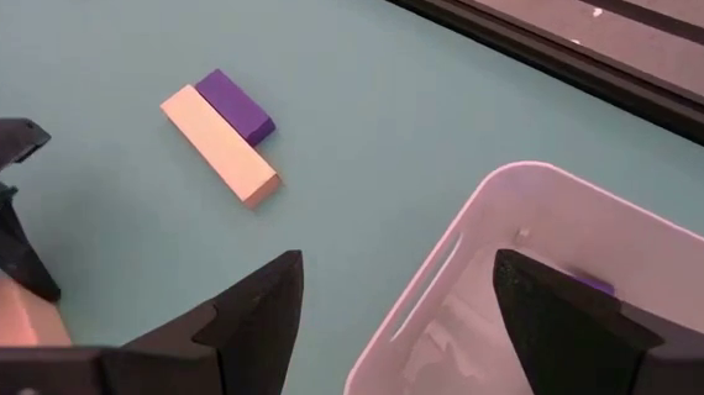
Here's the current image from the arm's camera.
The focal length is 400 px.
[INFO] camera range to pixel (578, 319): 7.0 cm
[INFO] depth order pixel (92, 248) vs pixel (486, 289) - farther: Pixel (92, 248)
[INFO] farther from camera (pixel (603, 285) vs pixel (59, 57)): Pixel (59, 57)
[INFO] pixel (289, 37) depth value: 35.0 cm
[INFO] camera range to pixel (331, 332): 23.7 cm
